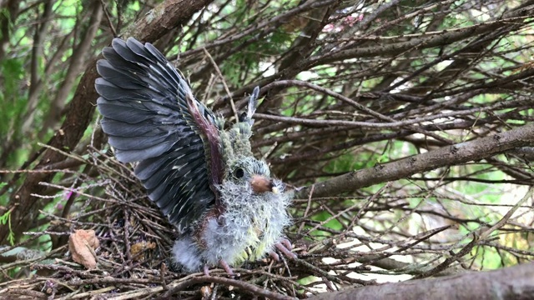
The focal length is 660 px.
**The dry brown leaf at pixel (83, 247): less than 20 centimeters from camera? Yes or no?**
No

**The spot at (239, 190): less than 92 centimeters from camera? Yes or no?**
Yes

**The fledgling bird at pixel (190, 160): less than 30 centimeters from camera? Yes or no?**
No

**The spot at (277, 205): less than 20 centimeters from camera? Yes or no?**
No

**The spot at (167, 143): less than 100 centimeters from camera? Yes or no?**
Yes

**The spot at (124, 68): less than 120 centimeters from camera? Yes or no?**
Yes

